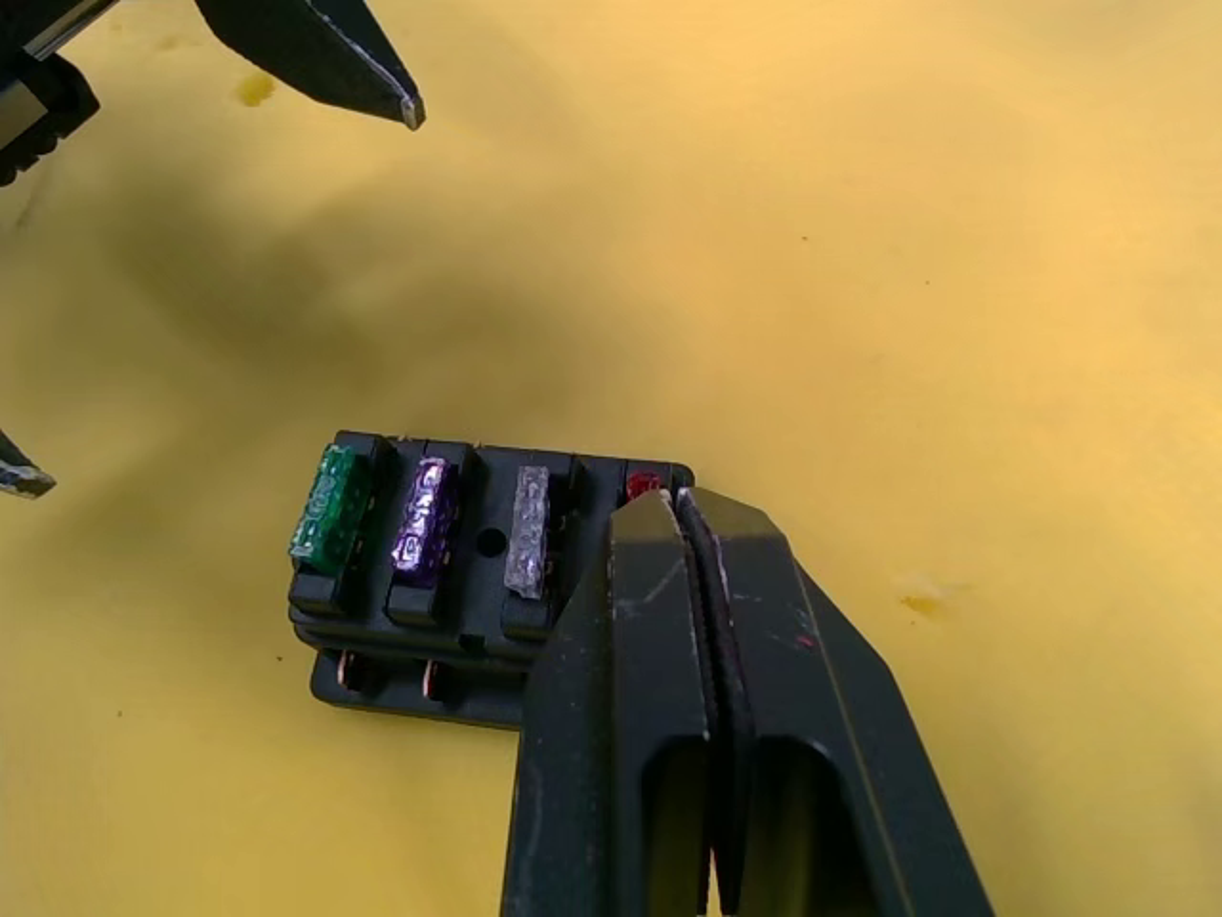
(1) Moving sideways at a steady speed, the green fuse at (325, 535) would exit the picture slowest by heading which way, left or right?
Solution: Right.
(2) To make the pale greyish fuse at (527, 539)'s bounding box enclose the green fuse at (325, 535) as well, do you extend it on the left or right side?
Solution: Left.
